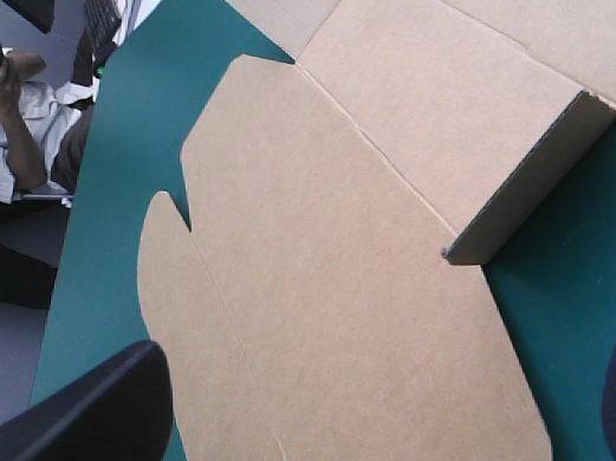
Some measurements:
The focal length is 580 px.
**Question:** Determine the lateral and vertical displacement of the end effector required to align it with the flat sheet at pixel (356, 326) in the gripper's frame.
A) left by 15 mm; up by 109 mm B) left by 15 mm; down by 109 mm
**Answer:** B

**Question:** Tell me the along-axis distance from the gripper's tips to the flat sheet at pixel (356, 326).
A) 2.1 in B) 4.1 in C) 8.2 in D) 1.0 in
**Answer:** C

